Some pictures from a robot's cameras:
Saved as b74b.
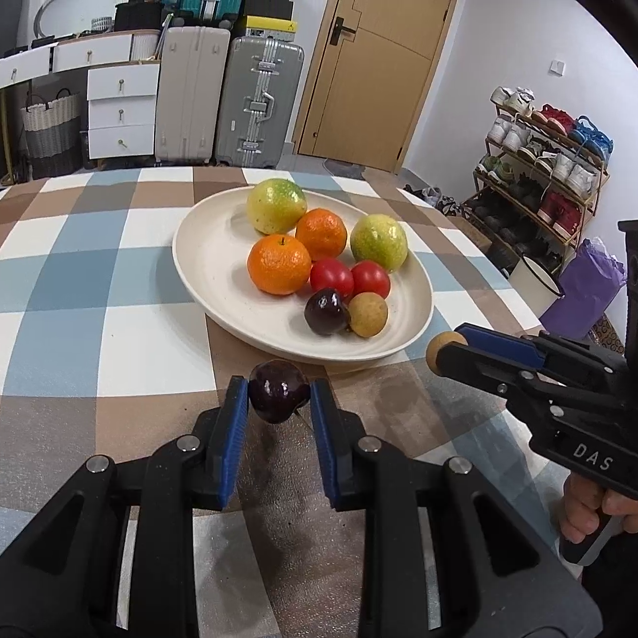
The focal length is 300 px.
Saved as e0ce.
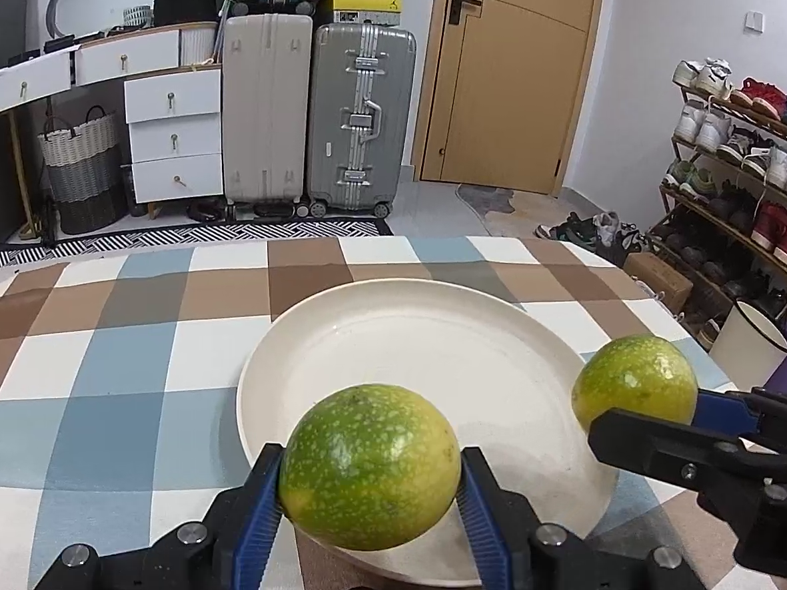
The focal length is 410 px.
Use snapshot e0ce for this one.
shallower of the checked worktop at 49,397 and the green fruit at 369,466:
The green fruit.
